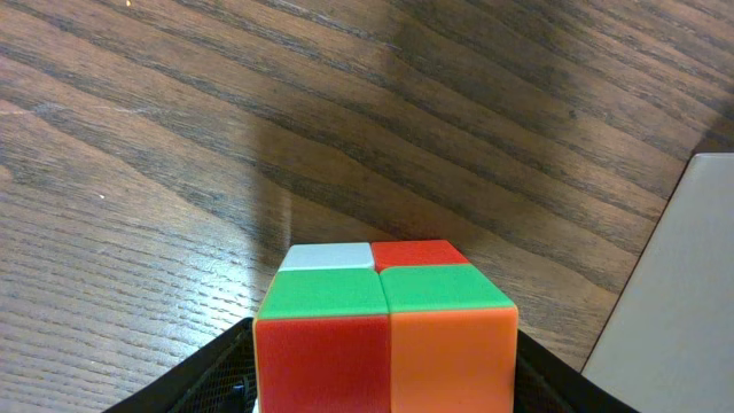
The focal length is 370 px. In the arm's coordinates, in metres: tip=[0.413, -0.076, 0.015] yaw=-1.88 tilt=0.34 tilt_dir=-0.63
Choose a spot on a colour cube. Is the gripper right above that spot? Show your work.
Colour cube: pixel (388, 342)
Going straight down, the gripper lands at: (366, 339)
Error right in the image ≈ 0.002 m
Error up in the image ≈ 0.011 m
Image right, in the arm's axes = (cos(yaw), sin(yaw)) = (cos(-1.88), sin(-1.88)) = (-0.304, -0.953)
Image up, in the arm's axes = (-sin(yaw), cos(yaw)) = (0.953, -0.304)
Move = error right * image right + error up * image up = 0.002 * (-0.304, -0.953) + 0.011 * (0.953, -0.304) = (0.010, -0.005) m
Goal = tip + move = (0.413, -0.076) + (0.010, -0.005) = (0.423, -0.081) m
Length of the move = sqrt(0.010^2 + (-0.005)^2) = 0.011 m
Lined up (within 0.02 m)? 0.011 < 0.02, so yes
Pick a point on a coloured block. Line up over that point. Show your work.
Coloured block: pixel (401, 252)
Going straight down, the gripper lands at: (366, 339)
Error right in the image ≈ 0.011 m
Error up in the image ≈ 0.019 m
Image right, in the arm's axes = (cos(yaw), sin(yaw)) = (cos(-1.88), sin(-1.88)) = (-0.304, -0.953)
Image up, in the arm's axes = (-sin(yaw), cos(yaw)) = (0.953, -0.304)
Move = error right * image right + error up * image up = 0.011 * (-0.304, -0.953) + 0.019 * (0.953, -0.304) = (0.015, -0.016) m
Goal = tip + move = (0.413, -0.076) + (0.015, -0.016) = (0.428, -0.092) m
Length of the move = sqrt(0.015^2 + (-0.016)^2) = 0.022 m
Lined up before moving (within 0.02 m)? 0.022 >= 0.02, so no
